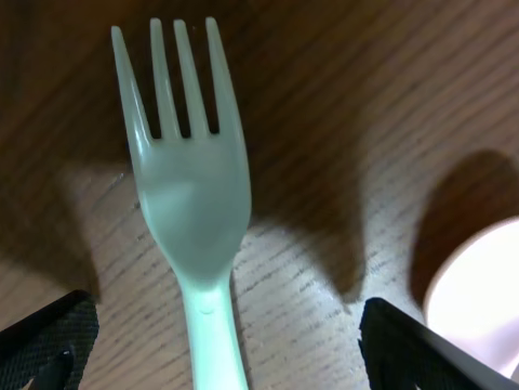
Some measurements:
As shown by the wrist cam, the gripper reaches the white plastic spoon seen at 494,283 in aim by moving up.
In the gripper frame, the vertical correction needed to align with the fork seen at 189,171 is 4cm up.
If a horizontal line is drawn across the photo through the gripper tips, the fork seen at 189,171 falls above it.
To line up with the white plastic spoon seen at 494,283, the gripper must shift right.
